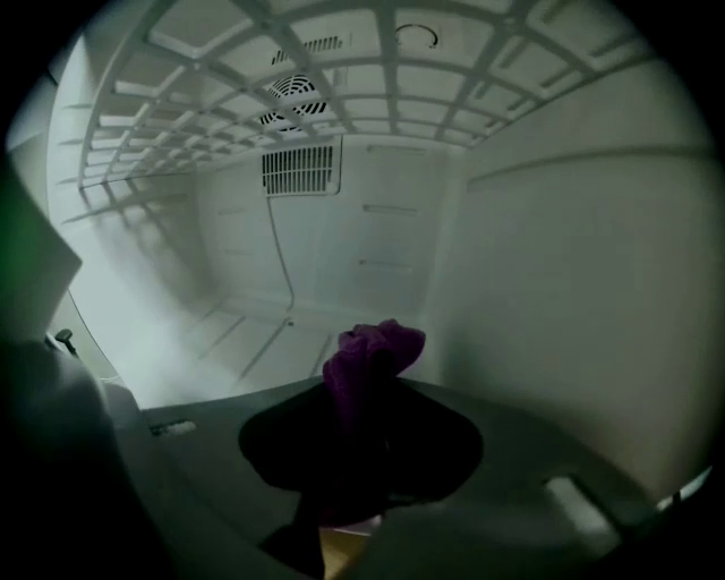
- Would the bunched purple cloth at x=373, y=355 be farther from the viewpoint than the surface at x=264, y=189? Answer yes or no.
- No.
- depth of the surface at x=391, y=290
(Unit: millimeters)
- 190 mm.
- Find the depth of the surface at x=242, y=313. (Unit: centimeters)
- 21.6 cm.
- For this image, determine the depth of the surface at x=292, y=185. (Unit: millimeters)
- 160 mm.
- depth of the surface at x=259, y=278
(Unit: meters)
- 0.217 m.
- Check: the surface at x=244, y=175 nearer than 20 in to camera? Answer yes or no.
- Yes.
